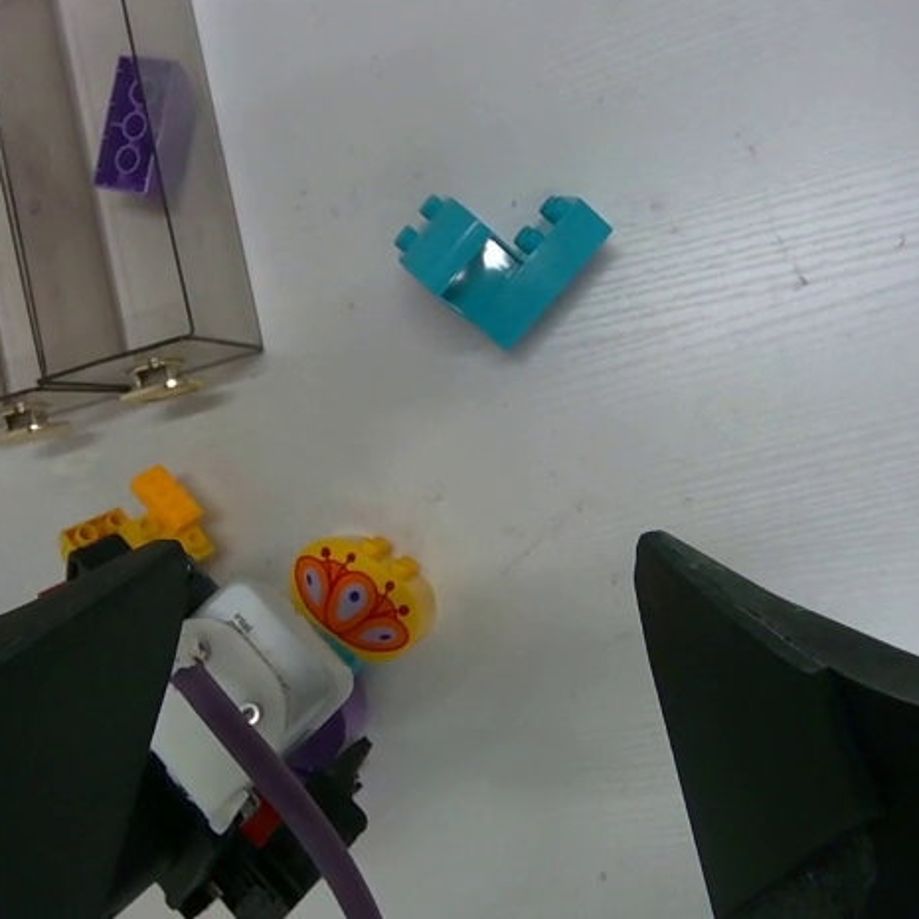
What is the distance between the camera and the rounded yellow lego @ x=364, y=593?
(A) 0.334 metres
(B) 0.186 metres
A
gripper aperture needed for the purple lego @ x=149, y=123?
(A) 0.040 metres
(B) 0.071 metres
A
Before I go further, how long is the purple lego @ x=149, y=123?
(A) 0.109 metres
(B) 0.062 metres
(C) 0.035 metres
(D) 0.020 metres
B
